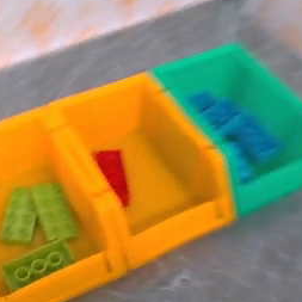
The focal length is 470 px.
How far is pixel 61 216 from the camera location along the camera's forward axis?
45.7cm

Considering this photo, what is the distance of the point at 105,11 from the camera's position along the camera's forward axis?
27.61 inches

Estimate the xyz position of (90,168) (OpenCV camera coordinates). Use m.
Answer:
(-0.055, 0.017, 0.423)

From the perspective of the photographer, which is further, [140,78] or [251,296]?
[140,78]

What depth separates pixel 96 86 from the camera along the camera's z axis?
61.8 cm

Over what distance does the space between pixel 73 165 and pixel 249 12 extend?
51.5 cm

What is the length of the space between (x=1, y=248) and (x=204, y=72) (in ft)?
0.99

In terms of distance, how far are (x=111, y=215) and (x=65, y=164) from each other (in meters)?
0.07

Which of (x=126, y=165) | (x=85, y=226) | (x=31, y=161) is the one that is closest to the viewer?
(x=85, y=226)

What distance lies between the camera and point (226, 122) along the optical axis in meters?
0.54

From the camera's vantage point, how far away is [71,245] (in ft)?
1.48

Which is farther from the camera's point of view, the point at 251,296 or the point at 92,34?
the point at 92,34

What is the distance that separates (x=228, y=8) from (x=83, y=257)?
1.607 feet

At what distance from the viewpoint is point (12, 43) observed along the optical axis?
0.64 m

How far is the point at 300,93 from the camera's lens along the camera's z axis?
642 millimetres

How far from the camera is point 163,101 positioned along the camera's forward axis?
0.49 m

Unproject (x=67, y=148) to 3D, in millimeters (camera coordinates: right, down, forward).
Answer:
(-78, -2, 437)
